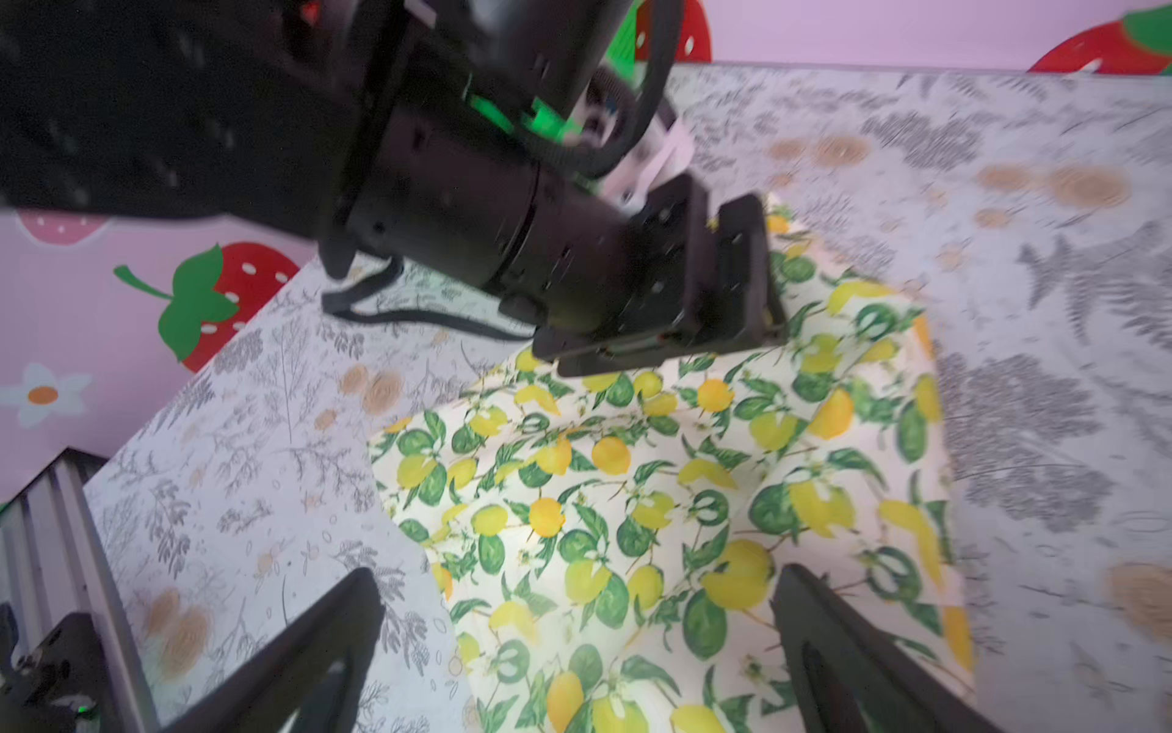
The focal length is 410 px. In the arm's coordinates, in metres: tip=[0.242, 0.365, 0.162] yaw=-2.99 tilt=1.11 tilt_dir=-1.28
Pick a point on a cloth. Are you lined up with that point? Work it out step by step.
Cloth: pixel (608, 507)
Where the gripper would land, going straight down: (652, 636)
Error right in the picture ≈ -0.023 m
Error up in the picture ≈ 0.062 m
Picture right, in the arm's axes = (cos(yaw), sin(yaw)) = (cos(-2.99), sin(-2.99)) = (-0.989, -0.151)
Picture up, in the arm's axes = (-sin(yaw), cos(yaw)) = (0.151, -0.989)
Move = error right · picture right + error up · picture up = -0.023 · (-0.989, -0.151) + 0.062 · (0.151, -0.989) = (0.032, -0.058) m
Goal = tip + move = (0.242, 0.365) + (0.032, -0.058) = (0.274, 0.307) m
Length of the move = √(0.032² + (-0.058)²) = 0.066 m
Lined up (within 0.02 m)? 0.066 ≥ 0.02, so no
